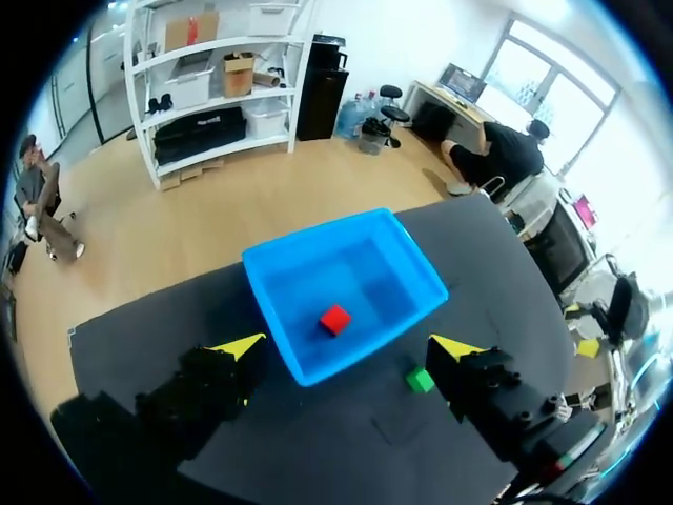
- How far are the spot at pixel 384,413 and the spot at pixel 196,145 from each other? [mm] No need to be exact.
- about 1715 mm
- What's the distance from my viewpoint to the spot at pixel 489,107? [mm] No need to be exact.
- about 1736 mm
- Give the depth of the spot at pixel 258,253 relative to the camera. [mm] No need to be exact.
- about 246 mm
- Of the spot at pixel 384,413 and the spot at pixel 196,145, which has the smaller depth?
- the spot at pixel 384,413
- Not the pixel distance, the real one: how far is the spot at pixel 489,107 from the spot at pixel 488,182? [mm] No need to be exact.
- about 1283 mm
